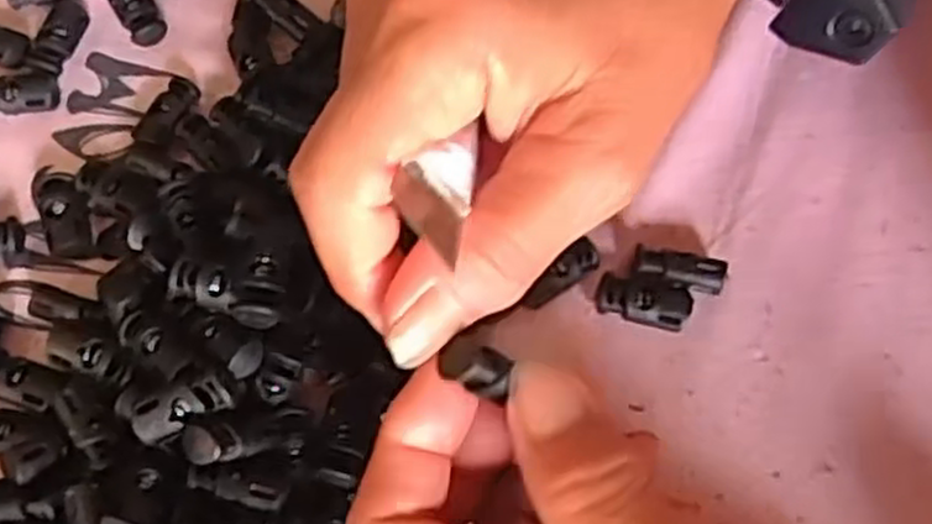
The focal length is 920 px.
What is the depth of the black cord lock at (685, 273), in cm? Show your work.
Edges: (632, 255), (725, 281)
True span ≈ 3.0 cm
Apparent span = √((725 − 632)² + (281 − 255)²) = 97 px
Distance = focal length × true span / apparent span = 920 × 3.0 / 97 = 28.5 cm
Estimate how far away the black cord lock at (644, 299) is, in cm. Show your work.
Edges: (595, 290), (693, 310)
True span ≈ 3.0 cm
Apparent span = √((693 − 595)² + (310 − 290)²) = 100 px
Distance = focal length × true span / apparent span = 920 × 3.0 / 100 = 27.6 cm
